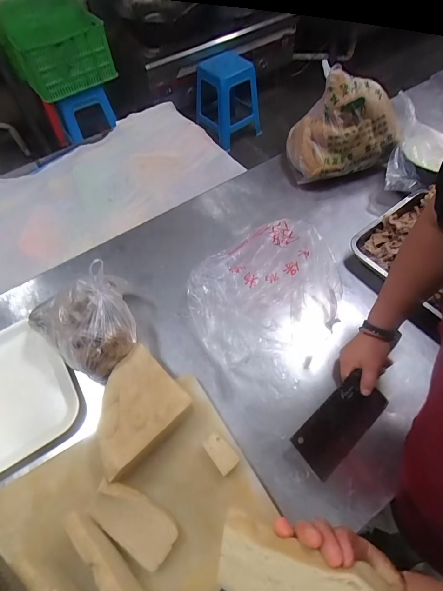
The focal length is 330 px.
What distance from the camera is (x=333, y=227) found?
2.764 ft

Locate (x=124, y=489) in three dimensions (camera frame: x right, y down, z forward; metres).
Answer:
(-0.150, 0.301, 0.511)

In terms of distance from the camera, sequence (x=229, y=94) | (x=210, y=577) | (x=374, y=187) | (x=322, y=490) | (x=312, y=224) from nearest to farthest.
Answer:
(x=210, y=577), (x=322, y=490), (x=312, y=224), (x=374, y=187), (x=229, y=94)

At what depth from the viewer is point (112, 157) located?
0.95 meters

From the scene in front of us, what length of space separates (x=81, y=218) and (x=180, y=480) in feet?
2.76

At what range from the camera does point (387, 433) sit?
0.59 meters

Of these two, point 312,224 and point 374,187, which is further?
point 374,187

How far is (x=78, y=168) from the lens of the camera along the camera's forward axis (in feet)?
3.37

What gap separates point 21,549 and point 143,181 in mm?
912

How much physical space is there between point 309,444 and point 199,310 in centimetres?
31.7

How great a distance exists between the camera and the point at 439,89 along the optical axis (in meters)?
1.15

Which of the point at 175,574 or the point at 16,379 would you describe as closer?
the point at 175,574

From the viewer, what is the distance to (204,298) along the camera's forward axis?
0.68 metres

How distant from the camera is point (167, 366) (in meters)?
0.66

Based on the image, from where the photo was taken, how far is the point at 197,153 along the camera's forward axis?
3.705 feet

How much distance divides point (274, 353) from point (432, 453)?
332 millimetres

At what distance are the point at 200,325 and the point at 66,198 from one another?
0.67 metres

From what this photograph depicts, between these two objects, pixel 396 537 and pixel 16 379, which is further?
pixel 396 537

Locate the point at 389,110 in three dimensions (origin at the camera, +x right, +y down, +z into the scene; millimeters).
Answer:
(435, -478, 851)

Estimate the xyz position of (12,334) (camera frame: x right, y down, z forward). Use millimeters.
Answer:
(-437, 81, 690)

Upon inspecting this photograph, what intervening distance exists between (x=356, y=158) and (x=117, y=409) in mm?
820

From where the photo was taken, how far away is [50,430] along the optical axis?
0.63 metres

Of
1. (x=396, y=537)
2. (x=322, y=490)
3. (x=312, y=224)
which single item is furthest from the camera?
(x=396, y=537)
